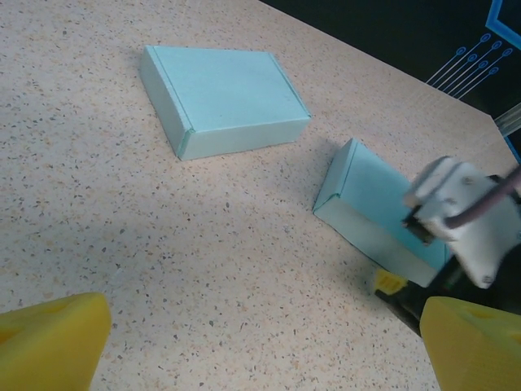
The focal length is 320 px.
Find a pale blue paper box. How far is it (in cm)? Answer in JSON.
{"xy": [220, 101], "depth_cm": 29.9}
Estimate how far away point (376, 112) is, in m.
0.520
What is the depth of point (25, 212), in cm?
21.7
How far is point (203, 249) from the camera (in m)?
0.263
